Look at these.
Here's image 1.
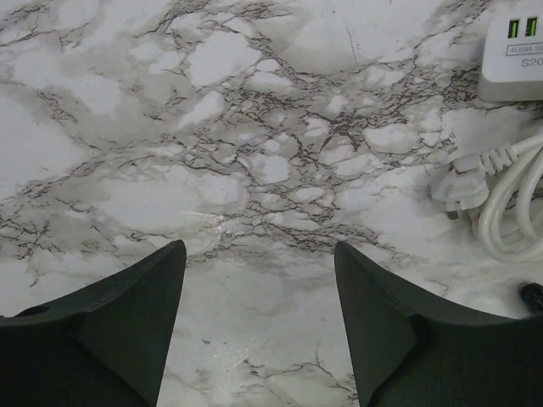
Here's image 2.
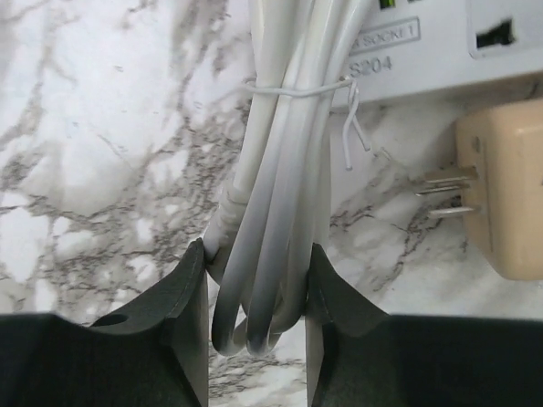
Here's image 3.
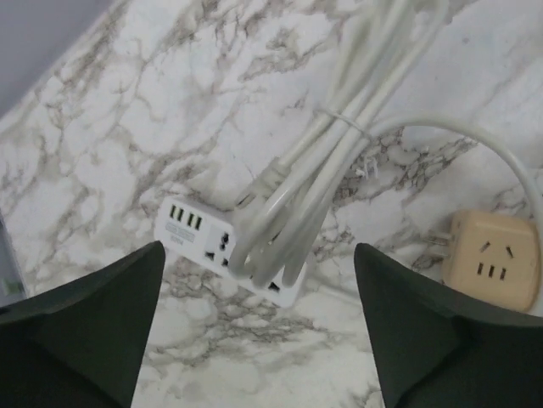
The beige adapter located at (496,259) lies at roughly 21 cm from the camera.
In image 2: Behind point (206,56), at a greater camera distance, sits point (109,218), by 4 cm.
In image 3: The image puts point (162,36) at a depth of 36 cm.
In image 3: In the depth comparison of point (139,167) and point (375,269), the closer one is point (375,269).
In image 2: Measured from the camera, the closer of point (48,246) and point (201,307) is point (201,307).
